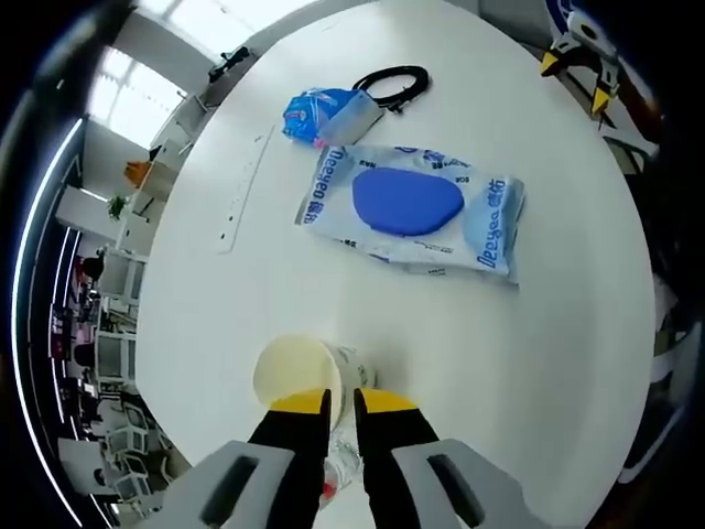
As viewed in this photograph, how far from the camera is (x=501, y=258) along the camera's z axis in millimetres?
151

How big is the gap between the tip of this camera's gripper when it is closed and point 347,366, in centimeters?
1.8

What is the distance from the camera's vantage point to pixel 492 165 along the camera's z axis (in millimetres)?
187

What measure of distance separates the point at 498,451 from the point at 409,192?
0.251m

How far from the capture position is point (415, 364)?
18.4 centimetres

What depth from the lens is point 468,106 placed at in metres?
0.211

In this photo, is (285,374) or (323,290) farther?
(323,290)

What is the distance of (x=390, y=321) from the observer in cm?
20.2

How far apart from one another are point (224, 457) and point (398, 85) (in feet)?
1.470

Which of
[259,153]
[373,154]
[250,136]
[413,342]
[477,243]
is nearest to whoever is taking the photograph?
[477,243]

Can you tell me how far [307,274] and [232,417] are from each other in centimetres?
23.5

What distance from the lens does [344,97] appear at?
23.4 cm

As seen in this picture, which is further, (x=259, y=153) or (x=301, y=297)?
(x=259, y=153)

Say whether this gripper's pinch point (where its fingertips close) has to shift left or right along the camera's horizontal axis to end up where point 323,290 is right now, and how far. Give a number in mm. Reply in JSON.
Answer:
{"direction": "left", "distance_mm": 23}

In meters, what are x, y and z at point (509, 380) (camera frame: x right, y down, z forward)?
(0.131, 0.081, 0.144)

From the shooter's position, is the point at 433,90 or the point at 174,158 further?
the point at 174,158

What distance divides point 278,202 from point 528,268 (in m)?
0.314

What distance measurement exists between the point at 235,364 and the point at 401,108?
0.425m

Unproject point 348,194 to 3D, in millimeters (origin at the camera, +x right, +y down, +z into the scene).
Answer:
(0, -88, 229)

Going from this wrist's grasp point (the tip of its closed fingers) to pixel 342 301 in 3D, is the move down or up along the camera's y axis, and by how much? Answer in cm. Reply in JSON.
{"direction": "up", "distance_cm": 3.0}

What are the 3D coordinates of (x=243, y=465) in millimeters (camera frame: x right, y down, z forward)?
(-30, 54, 47)

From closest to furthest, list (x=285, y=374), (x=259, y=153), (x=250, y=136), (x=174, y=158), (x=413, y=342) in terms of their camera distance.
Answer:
(x=285, y=374) → (x=413, y=342) → (x=259, y=153) → (x=250, y=136) → (x=174, y=158)

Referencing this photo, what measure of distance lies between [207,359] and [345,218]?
1.009 feet

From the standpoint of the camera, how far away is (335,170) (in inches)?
9.28

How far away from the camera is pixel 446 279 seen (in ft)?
0.618

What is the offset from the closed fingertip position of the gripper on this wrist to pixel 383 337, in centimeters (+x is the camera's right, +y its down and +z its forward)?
(3.4, 0.0, 7.8)

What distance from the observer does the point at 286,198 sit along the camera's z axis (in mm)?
304
